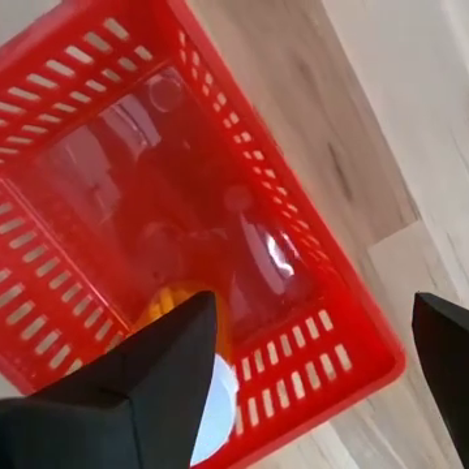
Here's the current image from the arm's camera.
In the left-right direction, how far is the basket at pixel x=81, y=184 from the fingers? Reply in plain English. To be in line with the basket at pixel x=81, y=184, the fingertips should slide 3.6 inches to the left.
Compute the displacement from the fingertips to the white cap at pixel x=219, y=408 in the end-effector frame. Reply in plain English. Measured from the fingertips in the gripper frame, the white cap at pixel x=219, y=408 lies 1.2 inches to the left, 1.7 inches down and 0.4 inches forward.
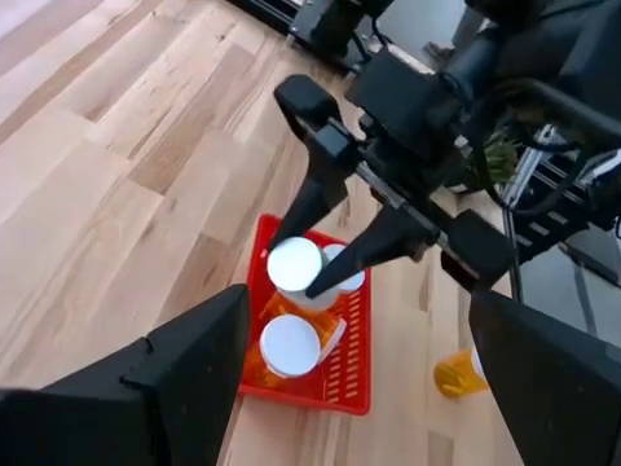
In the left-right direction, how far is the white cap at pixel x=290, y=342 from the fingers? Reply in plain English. To be in line with the white cap at pixel x=290, y=342, the fingertips should slide 1.5 inches to the left.
